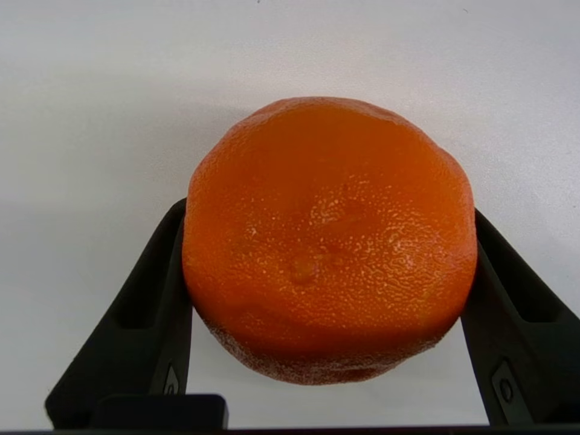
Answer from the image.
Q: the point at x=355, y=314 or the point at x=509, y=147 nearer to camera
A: Pretty sure it's the point at x=355, y=314.
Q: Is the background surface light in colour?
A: Yes, it is.
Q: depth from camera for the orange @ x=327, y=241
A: That's 72mm.
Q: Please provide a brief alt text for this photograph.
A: Orange citrus fruit between two dark gripper fingers
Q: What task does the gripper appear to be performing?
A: Grasping or releasing a fruit
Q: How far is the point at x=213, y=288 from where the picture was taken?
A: About 78mm from the camera.
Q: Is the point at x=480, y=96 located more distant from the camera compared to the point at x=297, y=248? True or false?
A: True.
